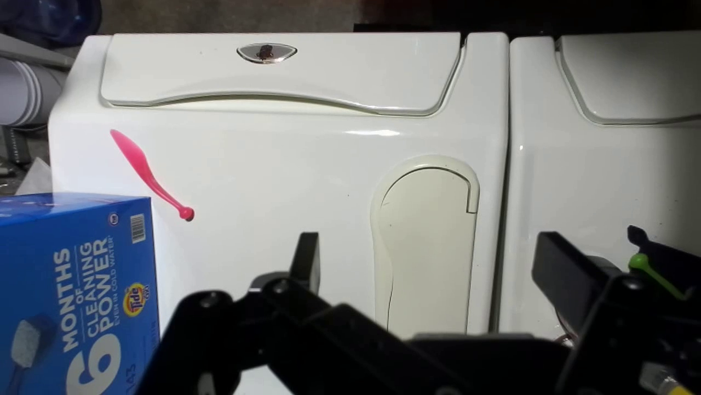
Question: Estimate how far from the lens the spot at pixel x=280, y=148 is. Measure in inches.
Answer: 21.5 in

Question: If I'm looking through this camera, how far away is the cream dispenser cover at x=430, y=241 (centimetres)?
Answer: 51.8 cm

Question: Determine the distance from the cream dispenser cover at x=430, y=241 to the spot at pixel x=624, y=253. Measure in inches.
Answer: 9.0 in

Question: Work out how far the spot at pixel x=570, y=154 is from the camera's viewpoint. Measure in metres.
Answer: 0.474 m

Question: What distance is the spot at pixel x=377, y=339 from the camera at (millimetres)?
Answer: 87 mm

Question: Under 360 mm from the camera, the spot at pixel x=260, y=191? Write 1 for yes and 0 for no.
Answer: 0

